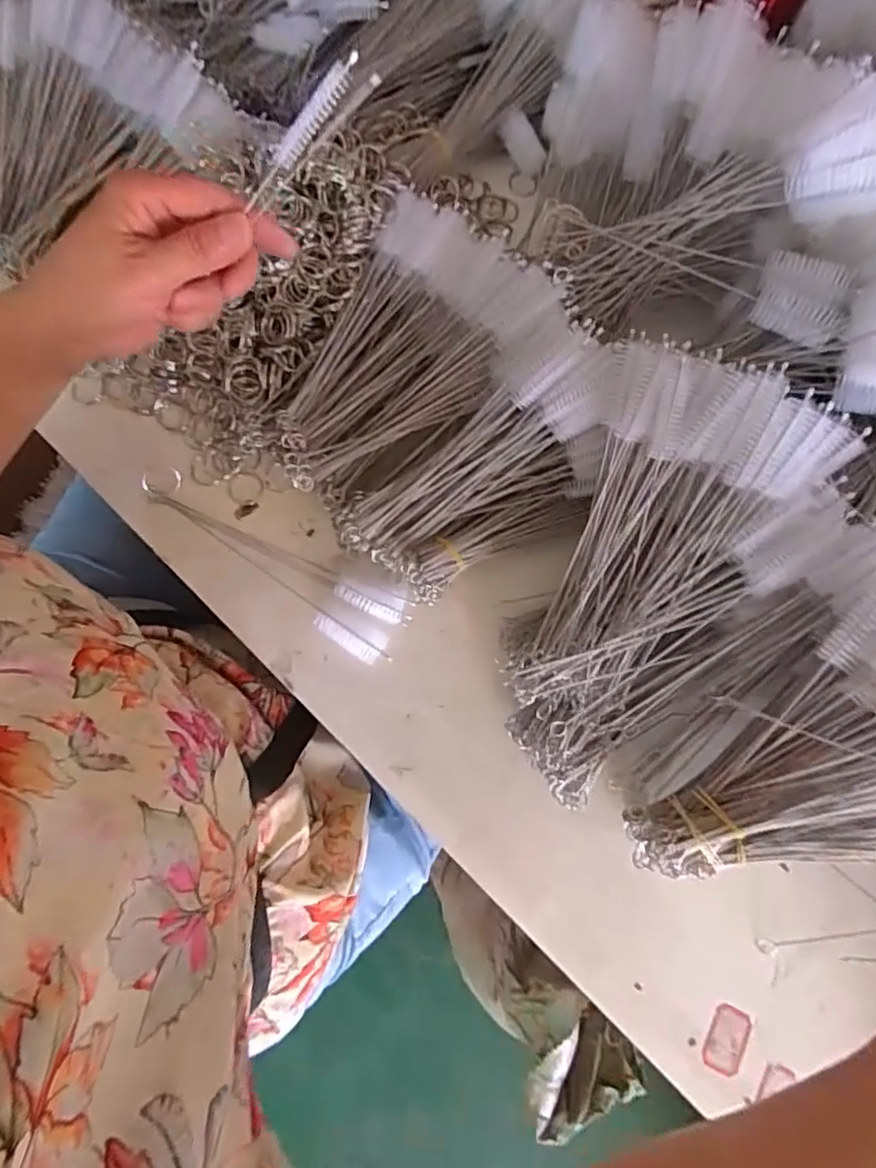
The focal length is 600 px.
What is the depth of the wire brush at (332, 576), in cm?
42.6
